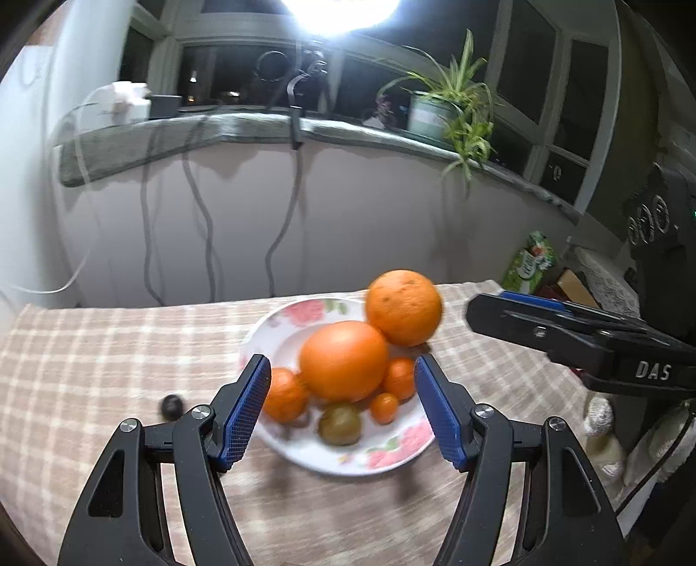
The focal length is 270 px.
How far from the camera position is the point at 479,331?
11.2 centimetres

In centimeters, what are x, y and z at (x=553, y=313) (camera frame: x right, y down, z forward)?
(8.8, 1.0, 8.6)

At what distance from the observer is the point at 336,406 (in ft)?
0.58

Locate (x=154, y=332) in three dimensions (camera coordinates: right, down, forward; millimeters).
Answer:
(-196, 44, 225)

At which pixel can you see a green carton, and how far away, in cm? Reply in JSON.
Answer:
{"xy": [528, 264], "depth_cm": 69.0}

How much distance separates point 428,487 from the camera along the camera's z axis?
16.3 centimetres

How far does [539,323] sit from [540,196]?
77.7 centimetres

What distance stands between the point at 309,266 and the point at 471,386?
14.44 inches

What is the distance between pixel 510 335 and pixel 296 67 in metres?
0.49

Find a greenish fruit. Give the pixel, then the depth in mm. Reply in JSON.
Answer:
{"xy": [341, 423], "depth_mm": 169}

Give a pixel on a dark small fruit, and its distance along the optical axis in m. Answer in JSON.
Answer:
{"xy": [173, 405], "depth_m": 0.161}

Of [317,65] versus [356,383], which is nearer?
[356,383]

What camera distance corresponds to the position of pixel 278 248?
0.47 m

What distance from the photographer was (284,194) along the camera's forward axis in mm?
411

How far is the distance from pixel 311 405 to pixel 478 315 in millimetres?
154

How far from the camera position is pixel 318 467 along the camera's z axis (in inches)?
5.58

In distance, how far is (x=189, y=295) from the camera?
461 millimetres

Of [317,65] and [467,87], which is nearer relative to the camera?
[317,65]

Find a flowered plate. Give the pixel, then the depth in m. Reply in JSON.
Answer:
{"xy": [391, 453], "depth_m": 0.163}

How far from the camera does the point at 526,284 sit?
702 mm

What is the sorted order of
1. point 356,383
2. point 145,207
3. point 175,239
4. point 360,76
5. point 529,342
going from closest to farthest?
point 529,342 → point 356,383 → point 145,207 → point 175,239 → point 360,76

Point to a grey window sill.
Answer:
[183,135]

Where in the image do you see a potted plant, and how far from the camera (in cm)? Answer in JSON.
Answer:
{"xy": [440, 113], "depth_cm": 44.0}
